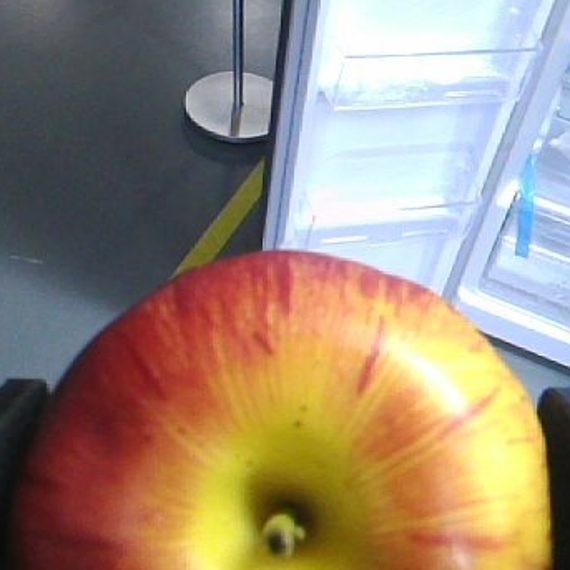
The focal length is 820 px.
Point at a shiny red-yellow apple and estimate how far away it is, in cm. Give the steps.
Position in the image: (285, 447)
Edges: (27, 456), (544, 456)
Span in the image = 544 - 27 = 517 px
True span: about 6.3 cm
Distance = focal length * true span / span in the image = 820 * 6.3 / 517 = 10.0 cm
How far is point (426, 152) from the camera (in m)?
1.23
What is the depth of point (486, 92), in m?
1.12
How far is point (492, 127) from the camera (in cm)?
119.3
